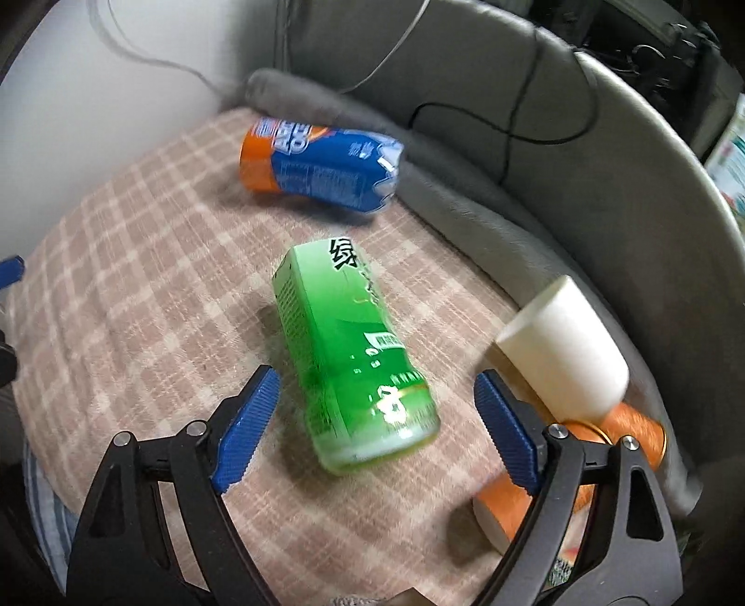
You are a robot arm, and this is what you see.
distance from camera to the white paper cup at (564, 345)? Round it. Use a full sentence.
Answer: The white paper cup at (564, 345) has a depth from the camera of 14 cm.
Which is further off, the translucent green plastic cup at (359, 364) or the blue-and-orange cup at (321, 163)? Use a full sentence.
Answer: Looking at the translucent green plastic cup at (359, 364) and the blue-and-orange cup at (321, 163), the one further back is the blue-and-orange cup.
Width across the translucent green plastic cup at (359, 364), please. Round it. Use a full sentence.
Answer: Side to side, the width of the translucent green plastic cup at (359, 364) is about 5 cm.
